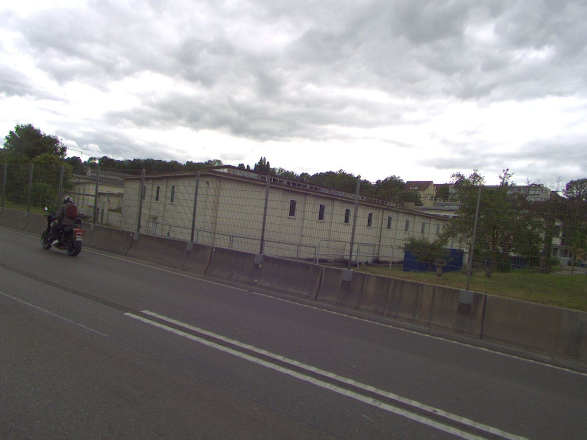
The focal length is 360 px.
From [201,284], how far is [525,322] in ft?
22.6

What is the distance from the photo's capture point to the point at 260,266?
9.73m

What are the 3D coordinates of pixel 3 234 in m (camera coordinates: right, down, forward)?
(-11.23, 0.55, 13.44)

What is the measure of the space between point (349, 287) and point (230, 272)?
344 cm

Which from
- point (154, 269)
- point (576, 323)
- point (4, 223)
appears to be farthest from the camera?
point (4, 223)

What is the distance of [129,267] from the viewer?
9.80 metres

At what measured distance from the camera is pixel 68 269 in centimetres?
820

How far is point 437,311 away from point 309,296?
9.38ft

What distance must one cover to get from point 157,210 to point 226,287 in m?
27.4

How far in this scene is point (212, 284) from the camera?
9033mm

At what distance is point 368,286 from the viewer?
841 cm

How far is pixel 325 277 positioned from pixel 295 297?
86 cm

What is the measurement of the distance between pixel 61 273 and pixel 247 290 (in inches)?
163

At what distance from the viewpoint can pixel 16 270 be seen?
7.23 metres

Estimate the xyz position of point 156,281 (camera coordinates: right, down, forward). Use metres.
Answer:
(-3.22, 1.40, 8.32)

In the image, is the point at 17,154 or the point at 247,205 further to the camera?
the point at 17,154

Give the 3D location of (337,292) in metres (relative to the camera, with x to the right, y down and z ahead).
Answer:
(1.03, 1.68, 8.66)

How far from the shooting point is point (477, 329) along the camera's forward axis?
7.25 meters

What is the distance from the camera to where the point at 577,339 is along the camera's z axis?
6655mm

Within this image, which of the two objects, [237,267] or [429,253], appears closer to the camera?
[237,267]

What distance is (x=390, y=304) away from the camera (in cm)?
808

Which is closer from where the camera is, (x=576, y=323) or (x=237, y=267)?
(x=576, y=323)

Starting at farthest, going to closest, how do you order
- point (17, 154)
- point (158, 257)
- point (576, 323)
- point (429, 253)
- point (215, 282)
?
point (17, 154)
point (429, 253)
point (158, 257)
point (215, 282)
point (576, 323)
